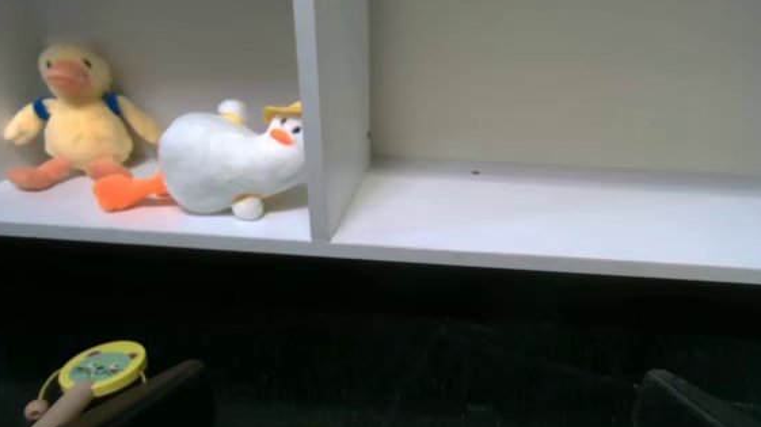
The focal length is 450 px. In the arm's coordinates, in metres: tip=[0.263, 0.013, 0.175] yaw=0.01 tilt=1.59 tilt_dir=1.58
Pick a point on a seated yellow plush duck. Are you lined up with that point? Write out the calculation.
Seated yellow plush duck: at (88, 141)
Spot straight below the gripper: below the image
Gap right in the image ≈ -0.297 m
Gap up in the image ≈ 0.296 m
Image right, in the arm's axes = (cos(yaw), sin(yaw)) = (cos(0.01), sin(0.01)) = (1.000, 0.010)
Image up, in the arm's axes = (-sin(yaw), cos(yaw)) = (-0.010, 1.000)
Move = gap right × image right + gap up × image up = -0.297 × (1.000, 0.010) + 0.296 × (-0.010, 1.000) = (-0.300, 0.293) m
Target = tip + move = (0.263, 0.013) + (-0.300, 0.293) = (-0.037, 0.306) m
Length of the move = √((-0.300)² + 0.293²) = 0.419 m
Lined up (within 0.02 m)? 0.419 ≥ 0.02, so no
